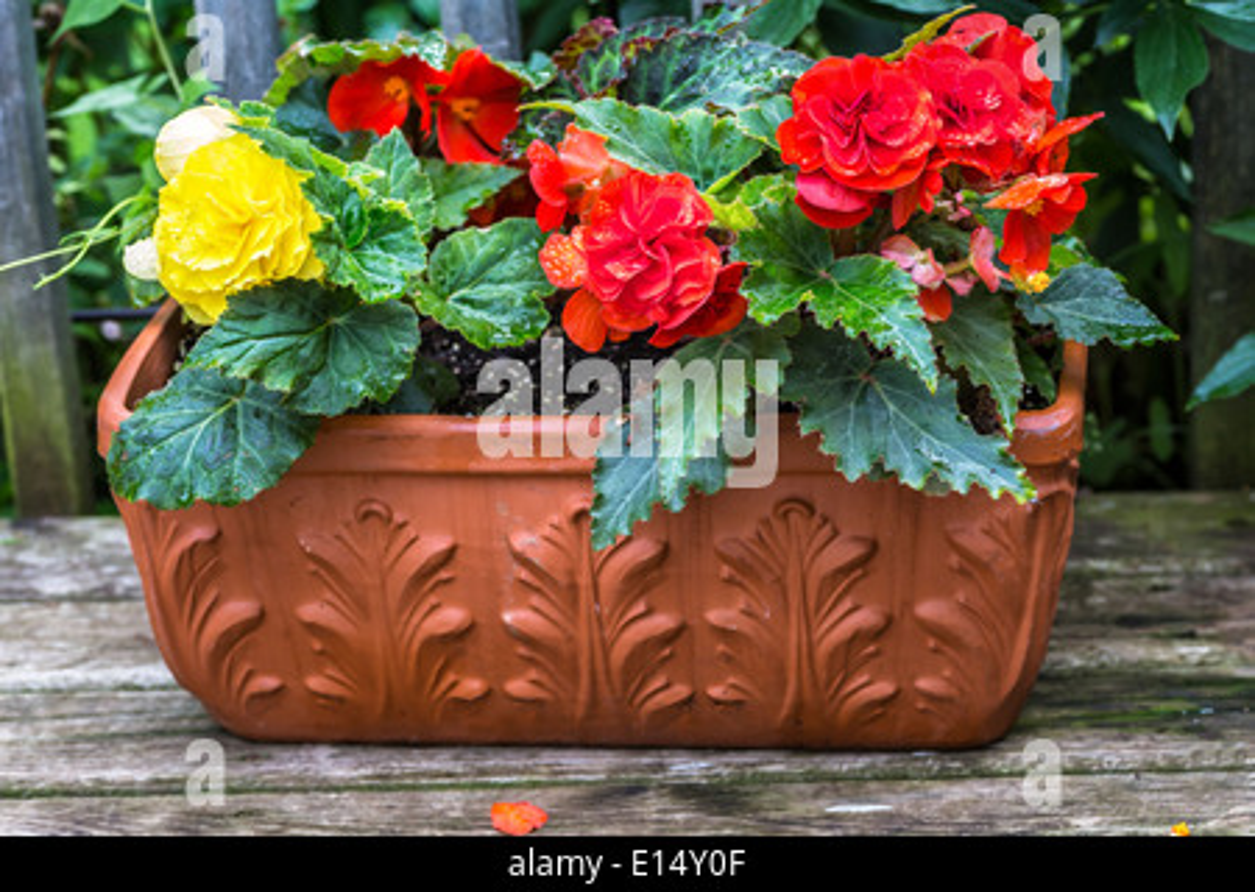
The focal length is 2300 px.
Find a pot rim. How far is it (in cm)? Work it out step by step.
Pixel: (458, 436)
Opposite edges: (99, 411), (1077, 436)
Size in the image = √((1077 − 99)² + (436 − 411)²) = 978 px
Actual size ≈ 45.5 cm
Depth = focal length × actual size ÷ size in the image = 2300 × 45.5 ÷ 978 = 107.0 cm
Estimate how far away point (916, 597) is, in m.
1.084
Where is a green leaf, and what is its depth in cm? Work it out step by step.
Pixel: (893, 419)
Opposite edges: (790, 366), (1030, 497)
Size in the image = √((1030 − 790)² + (497 − 366)²) = 273 px
Actual size ≈ 12.2 cm
Depth = focal length × actual size ÷ size in the image = 2300 × 12.2 ÷ 273 = 102.8 cm
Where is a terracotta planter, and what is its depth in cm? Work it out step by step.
Pixel: (620, 625)
Opposite edges: (143, 575), (1047, 609)
Size in the image = √((1047 − 143)² + (609 − 575)²) = 905 px
Actual size ≈ 43.3 cm
Depth = focal length × actual size ÷ size in the image = 2300 × 43.3 ÷ 905 = 110.0 cm
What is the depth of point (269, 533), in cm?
109.7
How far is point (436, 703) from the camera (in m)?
1.134
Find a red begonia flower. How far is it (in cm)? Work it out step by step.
Pixel: (640, 260)
Opposite edges: (564, 316), (709, 210)
Size in the image = √((709 − 564)² + (316 − 210)²) = 180 px
Actual size ≈ 8.0 cm
Depth = focal length × actual size ÷ size in the image = 2300 × 8.0 ÷ 180 = 102.2 cm
